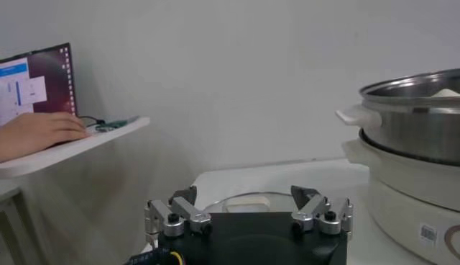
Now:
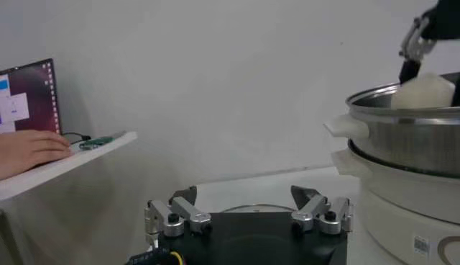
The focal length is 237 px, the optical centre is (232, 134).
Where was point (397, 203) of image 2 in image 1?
[405, 192]
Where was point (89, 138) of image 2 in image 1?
[103, 122]
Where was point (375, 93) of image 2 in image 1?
[390, 85]
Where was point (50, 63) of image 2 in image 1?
[67, 47]
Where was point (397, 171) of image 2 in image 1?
[407, 160]
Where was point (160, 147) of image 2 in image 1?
[171, 134]
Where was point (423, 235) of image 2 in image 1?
[431, 223]
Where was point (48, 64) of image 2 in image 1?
[65, 48]
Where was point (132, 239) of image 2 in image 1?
[142, 221]
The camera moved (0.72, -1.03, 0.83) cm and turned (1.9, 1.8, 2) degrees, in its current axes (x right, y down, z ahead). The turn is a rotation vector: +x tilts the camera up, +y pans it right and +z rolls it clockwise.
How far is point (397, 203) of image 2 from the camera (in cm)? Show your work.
Match in image 1: (405, 192)
Lens distortion: small
With the camera's turn undone = (405, 192) rotated by (-1.9, -1.8, -2) degrees = (397, 193)
Parallax in y = 193 − 203 = -10 px
Pixels from centre = 193 − 134 = 59 px
Depth = (focal length × move down − pixels from centre × move ahead) / parallax = (237 × (-1.03) − 59 × 0.83) / (-10) = (-244.11 − 48.97) / (-10) = -293.08 / (-10) = 29.3 cm
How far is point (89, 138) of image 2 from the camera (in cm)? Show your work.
Match in image 1: (103, 122)
Lens distortion: small
With the camera's turn undone = (103, 122) rotated by (-1.9, -1.8, -2) degrees = (93, 134)
Parallax in x = 93 − 89 = 4 px, too small to triangulate
Depth by eye ≈ 68.0 cm
